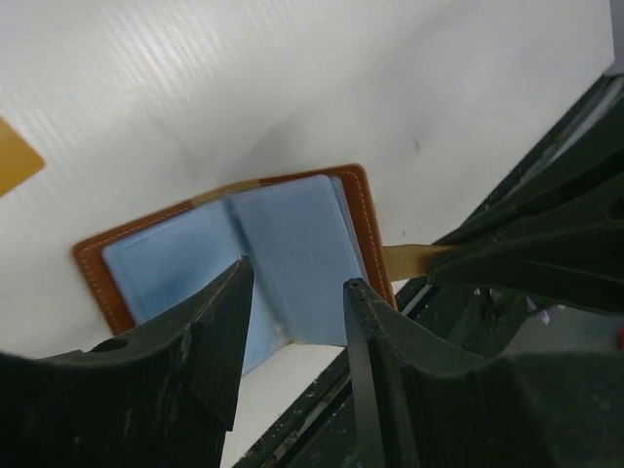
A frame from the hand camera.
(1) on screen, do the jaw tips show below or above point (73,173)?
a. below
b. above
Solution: a
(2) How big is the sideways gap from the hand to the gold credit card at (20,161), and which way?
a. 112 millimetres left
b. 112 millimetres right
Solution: a
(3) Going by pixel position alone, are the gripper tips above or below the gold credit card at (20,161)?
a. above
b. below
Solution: b
